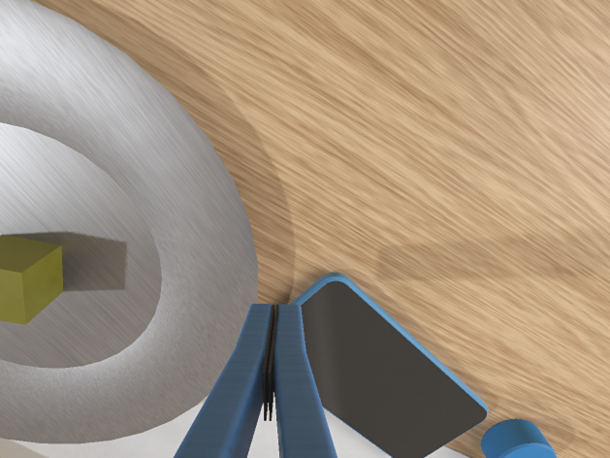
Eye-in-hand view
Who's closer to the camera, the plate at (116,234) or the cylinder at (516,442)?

plate

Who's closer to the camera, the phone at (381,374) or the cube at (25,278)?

cube

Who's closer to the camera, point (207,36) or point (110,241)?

point (207,36)

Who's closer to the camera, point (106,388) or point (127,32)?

point (127,32)

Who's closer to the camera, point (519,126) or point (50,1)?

point (50,1)

